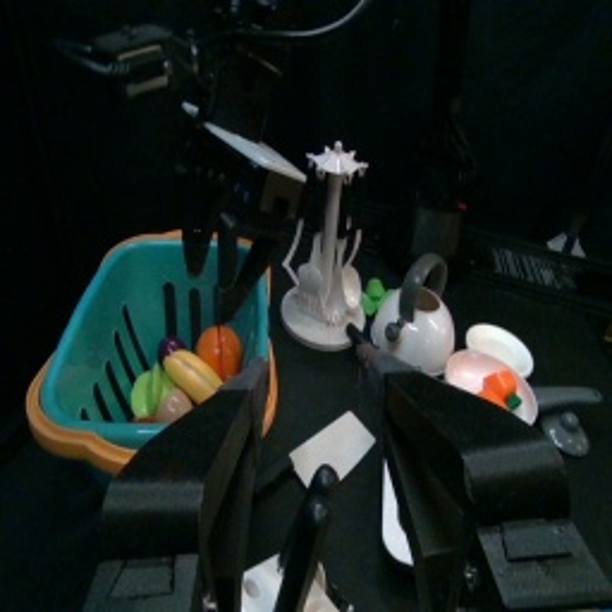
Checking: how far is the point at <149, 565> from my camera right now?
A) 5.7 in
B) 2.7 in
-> B
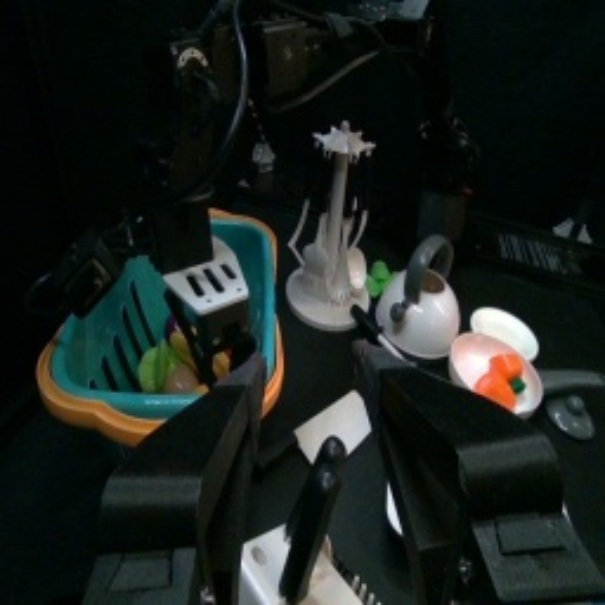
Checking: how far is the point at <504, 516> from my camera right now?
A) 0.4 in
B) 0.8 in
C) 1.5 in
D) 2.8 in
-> D
